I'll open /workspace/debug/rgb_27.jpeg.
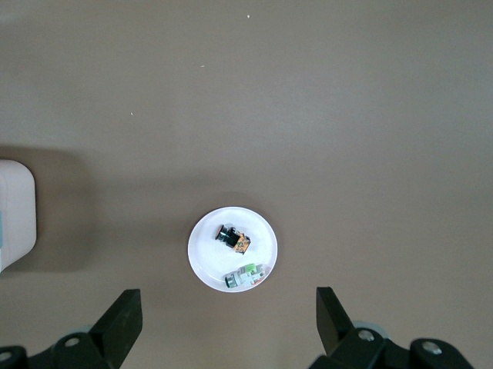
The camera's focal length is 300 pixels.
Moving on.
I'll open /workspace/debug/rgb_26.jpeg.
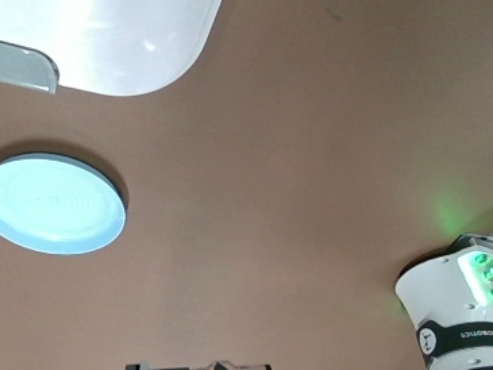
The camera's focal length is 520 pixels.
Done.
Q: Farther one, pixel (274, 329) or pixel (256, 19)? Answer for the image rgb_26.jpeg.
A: pixel (274, 329)
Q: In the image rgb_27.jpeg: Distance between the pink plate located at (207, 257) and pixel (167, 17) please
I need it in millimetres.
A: 484mm
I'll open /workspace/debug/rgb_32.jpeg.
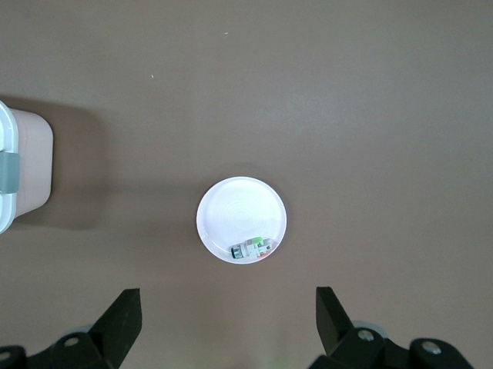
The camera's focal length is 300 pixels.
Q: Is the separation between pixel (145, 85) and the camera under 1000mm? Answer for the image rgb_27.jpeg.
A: yep
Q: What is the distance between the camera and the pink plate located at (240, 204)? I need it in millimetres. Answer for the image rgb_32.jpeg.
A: 620mm
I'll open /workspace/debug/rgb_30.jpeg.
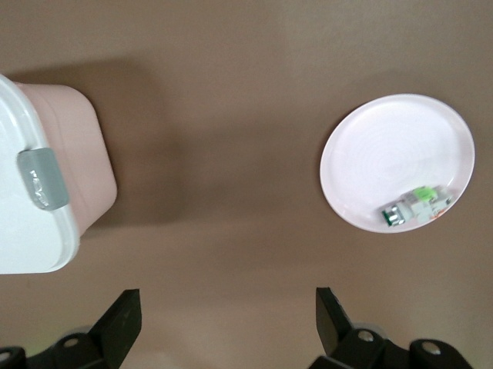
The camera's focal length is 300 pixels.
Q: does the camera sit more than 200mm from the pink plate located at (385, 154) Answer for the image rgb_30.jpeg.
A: yep
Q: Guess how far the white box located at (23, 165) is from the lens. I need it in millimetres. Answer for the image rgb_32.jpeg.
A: 504mm
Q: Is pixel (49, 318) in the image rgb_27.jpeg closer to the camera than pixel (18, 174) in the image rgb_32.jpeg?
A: nope
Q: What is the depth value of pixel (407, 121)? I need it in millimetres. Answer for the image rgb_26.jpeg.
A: 604mm
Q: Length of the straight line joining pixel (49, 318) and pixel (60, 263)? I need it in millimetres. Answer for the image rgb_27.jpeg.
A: 129mm
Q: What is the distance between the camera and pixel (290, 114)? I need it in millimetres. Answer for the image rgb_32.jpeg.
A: 598mm
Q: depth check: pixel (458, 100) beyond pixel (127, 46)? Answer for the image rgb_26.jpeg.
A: yep
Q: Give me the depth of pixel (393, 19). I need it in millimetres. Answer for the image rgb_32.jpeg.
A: 571mm
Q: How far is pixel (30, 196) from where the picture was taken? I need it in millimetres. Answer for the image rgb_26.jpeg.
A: 639mm
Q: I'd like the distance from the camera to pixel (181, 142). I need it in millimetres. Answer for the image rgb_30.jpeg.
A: 434mm
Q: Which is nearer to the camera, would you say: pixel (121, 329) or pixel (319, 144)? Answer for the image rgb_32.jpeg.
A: pixel (121, 329)
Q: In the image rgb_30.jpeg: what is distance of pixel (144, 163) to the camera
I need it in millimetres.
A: 456mm
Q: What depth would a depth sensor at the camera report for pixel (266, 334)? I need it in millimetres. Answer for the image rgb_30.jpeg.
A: 536mm
